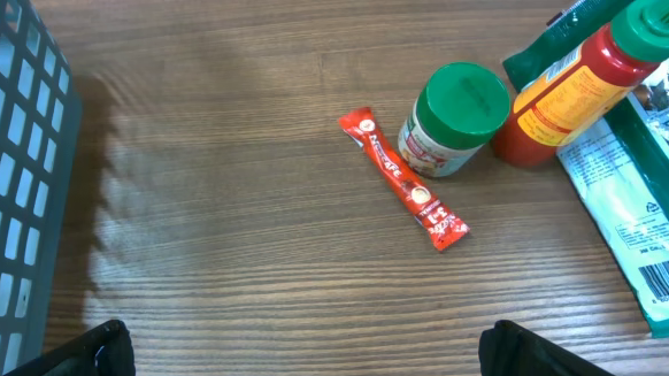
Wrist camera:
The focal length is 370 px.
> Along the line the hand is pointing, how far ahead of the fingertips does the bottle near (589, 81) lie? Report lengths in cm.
Something like 19.8 cm.
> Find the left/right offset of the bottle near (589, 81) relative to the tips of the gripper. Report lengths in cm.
19.2 cm to the right to line up with the bottle near (589, 81).
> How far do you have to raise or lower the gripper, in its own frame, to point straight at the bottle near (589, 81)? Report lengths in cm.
The TCP, moving up or down in the tool frame to center on the bottle near (589, 81), needs to go 3.9 cm up.
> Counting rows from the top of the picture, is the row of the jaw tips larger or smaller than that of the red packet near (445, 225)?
The row number is larger for the jaw tips.
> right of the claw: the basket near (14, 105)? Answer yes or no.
No.
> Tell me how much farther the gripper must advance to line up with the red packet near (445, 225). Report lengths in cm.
About 21.4 cm along the axis.
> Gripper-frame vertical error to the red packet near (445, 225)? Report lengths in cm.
The gripper's vertical error to the red packet near (445, 225), expressed in its own frame, is 8.4 cm down.
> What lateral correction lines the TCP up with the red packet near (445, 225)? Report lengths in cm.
About 11.6 cm to the right, I think.
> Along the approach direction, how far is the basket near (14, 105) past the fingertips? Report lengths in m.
0.179 m in the pointing direction.
